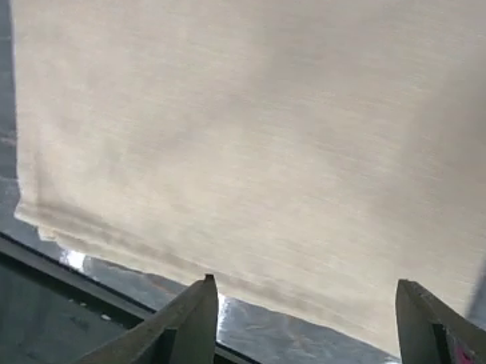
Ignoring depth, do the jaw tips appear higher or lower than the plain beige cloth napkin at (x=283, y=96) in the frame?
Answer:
In the frame, the jaw tips appear lower than the plain beige cloth napkin at (x=283, y=96).
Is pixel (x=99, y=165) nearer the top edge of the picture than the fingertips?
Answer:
Yes.
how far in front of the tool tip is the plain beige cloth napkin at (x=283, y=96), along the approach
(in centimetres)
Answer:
Roughly 11.4 cm ahead of the tips.
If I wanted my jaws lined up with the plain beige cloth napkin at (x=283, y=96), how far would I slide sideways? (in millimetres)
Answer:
Around 10 mm to the left.
